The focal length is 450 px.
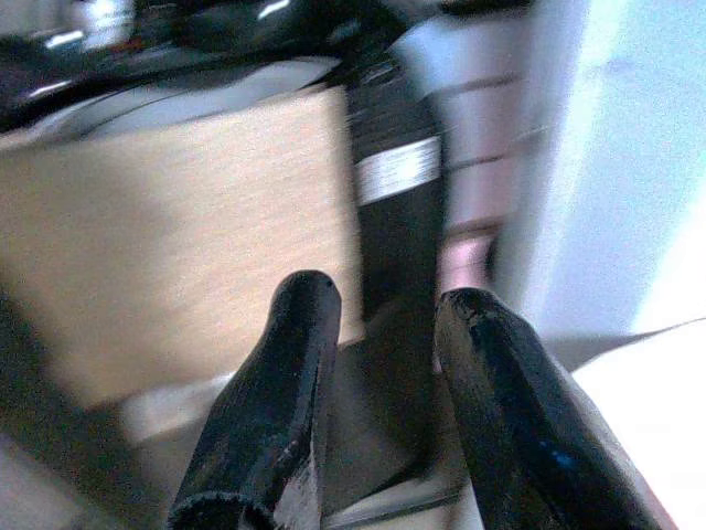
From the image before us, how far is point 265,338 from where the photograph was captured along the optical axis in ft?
0.24

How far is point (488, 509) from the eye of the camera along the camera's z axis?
2.78 inches

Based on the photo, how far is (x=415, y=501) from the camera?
0.88 metres

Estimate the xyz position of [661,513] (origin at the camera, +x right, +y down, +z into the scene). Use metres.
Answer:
(0.039, 0.032, 0.057)

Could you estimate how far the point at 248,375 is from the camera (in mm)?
66

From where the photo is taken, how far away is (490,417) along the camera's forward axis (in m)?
0.07

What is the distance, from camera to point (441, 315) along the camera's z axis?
0.10m

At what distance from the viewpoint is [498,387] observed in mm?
68

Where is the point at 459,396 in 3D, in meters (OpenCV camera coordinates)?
(0.020, 0.026, 0.086)

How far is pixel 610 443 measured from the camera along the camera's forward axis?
0.06 metres

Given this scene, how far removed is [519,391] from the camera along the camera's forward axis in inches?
2.56

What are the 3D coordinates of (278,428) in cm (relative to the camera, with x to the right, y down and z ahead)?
(-1.0, 2.2, 5.8)
